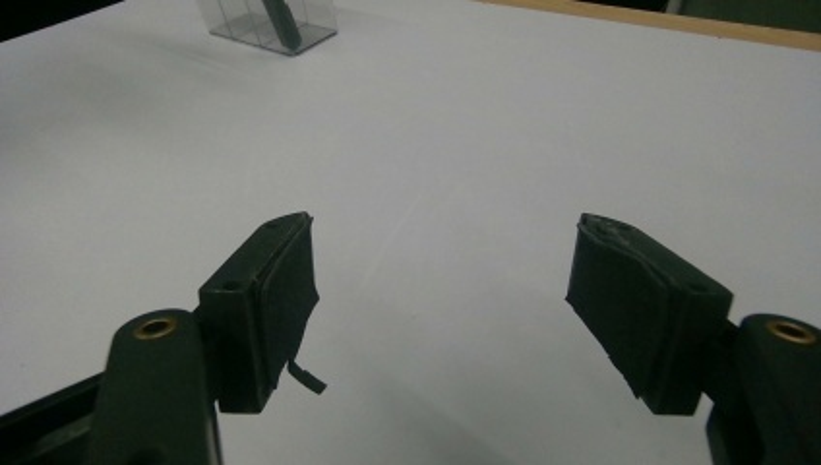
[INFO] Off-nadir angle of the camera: 43°
